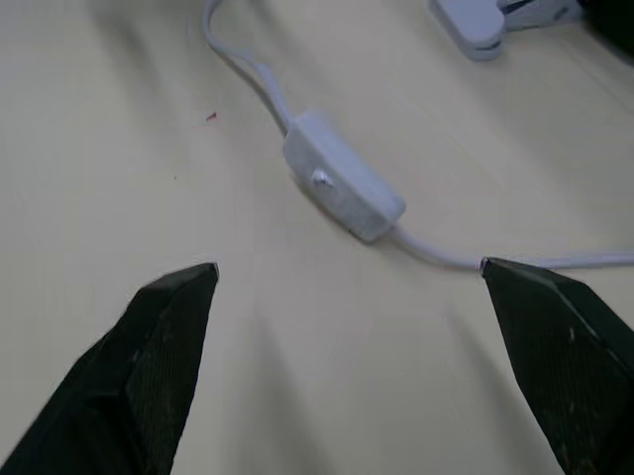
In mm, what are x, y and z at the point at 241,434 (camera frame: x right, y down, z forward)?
(-24, 68, 133)

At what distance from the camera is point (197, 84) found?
0.218 metres

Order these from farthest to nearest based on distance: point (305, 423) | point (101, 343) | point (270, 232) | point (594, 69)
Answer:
point (594, 69) → point (270, 232) → point (305, 423) → point (101, 343)

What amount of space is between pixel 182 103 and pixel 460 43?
0.173 meters

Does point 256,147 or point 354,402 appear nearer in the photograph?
point 354,402

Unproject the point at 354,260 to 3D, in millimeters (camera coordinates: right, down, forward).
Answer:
(19, 10, 172)

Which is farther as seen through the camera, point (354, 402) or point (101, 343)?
point (354, 402)

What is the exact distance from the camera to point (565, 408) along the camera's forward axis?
0.069 meters

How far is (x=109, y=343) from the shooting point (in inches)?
2.50

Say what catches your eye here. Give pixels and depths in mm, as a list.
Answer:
- switch (342, 188): 163 mm

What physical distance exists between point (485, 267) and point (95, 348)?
0.297 feet

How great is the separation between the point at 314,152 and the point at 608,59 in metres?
0.222

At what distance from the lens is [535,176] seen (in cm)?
20.1

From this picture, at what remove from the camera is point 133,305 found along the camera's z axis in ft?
0.237

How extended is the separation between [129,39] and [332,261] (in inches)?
7.30

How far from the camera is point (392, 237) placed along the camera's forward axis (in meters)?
0.179

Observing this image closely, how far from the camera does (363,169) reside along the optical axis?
0.535 ft

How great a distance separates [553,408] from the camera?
0.237ft
